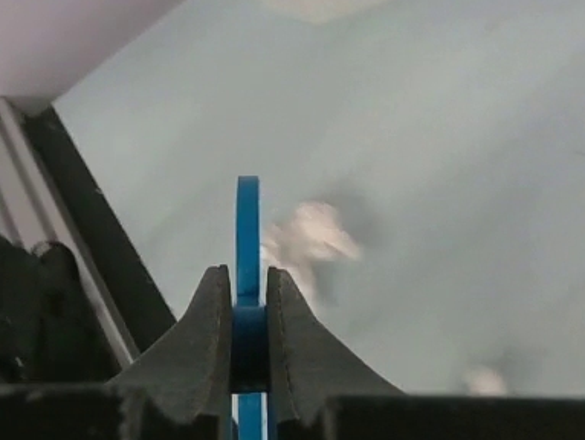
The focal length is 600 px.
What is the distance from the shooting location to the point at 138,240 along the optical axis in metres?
0.46

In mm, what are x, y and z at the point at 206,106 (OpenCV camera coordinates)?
(-72, -96, 501)

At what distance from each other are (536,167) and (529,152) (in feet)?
0.04

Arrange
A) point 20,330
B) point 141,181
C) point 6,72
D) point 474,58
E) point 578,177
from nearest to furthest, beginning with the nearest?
point 20,330 → point 578,177 → point 474,58 → point 141,181 → point 6,72

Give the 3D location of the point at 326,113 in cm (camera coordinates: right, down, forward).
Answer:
(2.5, -8.1, 45.7)

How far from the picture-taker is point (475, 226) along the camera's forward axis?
38.2 cm

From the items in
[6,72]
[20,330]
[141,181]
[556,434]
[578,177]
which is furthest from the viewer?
[6,72]

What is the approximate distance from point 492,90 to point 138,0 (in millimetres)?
377

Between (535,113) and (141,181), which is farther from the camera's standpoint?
(141,181)

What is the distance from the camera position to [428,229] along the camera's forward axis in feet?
1.28

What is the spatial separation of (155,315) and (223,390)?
365 mm

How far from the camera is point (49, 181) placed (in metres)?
0.53

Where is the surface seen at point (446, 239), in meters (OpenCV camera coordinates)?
(0.097, 0.012, 0.384)

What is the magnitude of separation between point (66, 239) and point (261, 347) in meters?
0.42

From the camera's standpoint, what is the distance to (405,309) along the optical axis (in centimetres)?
37.2

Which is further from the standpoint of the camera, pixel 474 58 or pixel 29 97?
pixel 29 97

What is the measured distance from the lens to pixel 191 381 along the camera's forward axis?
8.0cm

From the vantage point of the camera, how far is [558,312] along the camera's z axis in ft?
1.13

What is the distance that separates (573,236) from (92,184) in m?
0.37

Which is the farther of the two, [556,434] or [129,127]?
[129,127]

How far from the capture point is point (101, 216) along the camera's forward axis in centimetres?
48.9

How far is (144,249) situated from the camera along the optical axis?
45.5cm

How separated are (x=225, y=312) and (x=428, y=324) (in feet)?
0.89
